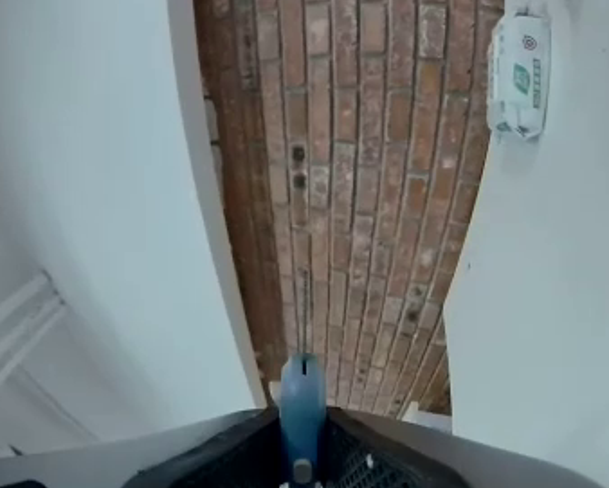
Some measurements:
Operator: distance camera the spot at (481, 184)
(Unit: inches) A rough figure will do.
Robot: 21 in
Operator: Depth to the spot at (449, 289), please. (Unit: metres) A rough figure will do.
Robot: 0.69 m
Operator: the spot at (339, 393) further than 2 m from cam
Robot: no
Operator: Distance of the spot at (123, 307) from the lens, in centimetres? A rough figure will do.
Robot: 107 cm
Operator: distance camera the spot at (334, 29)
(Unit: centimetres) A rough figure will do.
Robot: 50 cm
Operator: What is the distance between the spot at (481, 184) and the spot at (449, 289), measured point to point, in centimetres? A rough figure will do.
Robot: 30 cm
